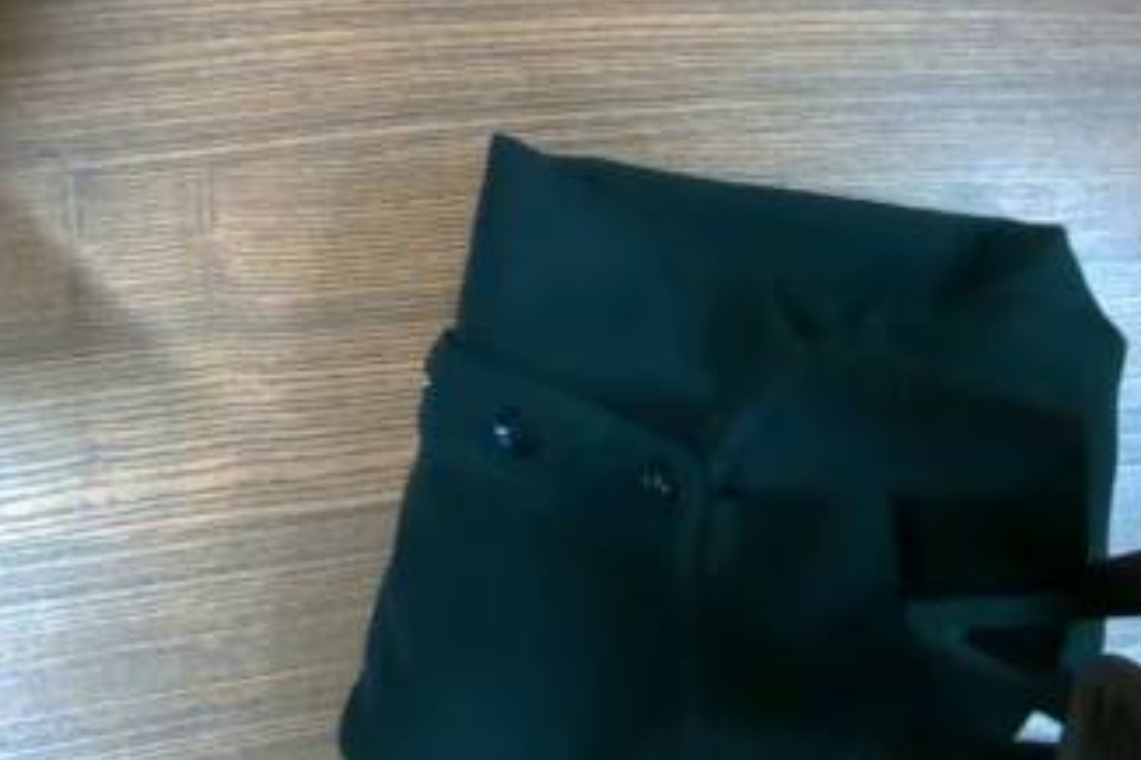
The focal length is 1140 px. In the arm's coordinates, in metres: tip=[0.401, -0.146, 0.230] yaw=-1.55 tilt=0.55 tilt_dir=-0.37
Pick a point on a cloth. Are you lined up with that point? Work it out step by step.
Cloth: at (768, 408)
Going straight down, the gripper lands at: (335, 463)
Error right in the image ≈ 0.101 m
Error up in the image ≈ 0.019 m
Image right, in the arm's axes = (cos(yaw), sin(yaw)) = (cos(-1.55), sin(-1.55)) = (0.021, -1.000)
Image up, in the arm's axes = (-sin(yaw), cos(yaw)) = (1.000, 0.021)
Move = error right × image right + error up × image up = 0.101 × (0.021, -1.000) + 0.019 × (1.000, 0.021) = (0.021, -0.101) m
Target = tip + move = (0.401, -0.146) + (0.021, -0.101) = (0.422, -0.247) m
Length of the move = √(0.021² + (-0.101)²) = 0.103 m
Lined up (within 0.02 m)? 0.103 ≥ 0.02, so no
